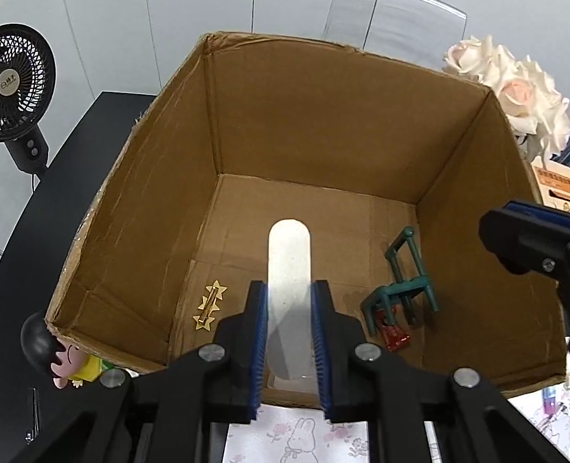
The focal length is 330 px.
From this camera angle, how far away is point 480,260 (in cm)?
26.1

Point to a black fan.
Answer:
[6,89]

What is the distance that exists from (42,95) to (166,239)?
0.50 meters

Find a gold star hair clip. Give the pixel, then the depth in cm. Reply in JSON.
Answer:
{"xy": [210, 306], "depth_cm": 33.9}

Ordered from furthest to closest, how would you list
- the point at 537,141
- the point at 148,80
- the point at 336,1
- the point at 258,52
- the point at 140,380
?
the point at 148,80, the point at 336,1, the point at 537,141, the point at 258,52, the point at 140,380

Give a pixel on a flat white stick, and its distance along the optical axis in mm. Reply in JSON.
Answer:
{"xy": [289, 274], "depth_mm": 126}

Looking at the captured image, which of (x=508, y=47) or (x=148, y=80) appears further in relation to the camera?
(x=148, y=80)

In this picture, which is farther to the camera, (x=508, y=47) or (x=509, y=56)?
(x=508, y=47)

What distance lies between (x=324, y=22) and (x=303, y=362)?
117.8cm

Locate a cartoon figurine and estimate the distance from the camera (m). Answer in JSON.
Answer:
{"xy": [55, 351], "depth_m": 0.223}

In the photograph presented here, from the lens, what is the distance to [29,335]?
215 millimetres

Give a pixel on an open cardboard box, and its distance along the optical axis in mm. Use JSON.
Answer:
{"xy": [174, 132], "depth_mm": 261}

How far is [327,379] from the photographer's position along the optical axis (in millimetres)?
76

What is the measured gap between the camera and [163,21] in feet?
3.32

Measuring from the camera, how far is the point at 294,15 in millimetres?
970

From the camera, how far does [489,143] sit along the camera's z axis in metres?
0.26

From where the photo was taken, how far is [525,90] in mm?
268

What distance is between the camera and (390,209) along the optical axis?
427mm

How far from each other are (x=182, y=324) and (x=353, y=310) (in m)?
0.19

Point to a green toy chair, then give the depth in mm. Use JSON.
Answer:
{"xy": [402, 285], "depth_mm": 306}

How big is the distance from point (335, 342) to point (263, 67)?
27.1 cm

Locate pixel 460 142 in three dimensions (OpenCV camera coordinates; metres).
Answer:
(0.197, -0.096, 0.315)

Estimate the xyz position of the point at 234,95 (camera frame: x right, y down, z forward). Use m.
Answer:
(-0.053, -0.140, 0.313)
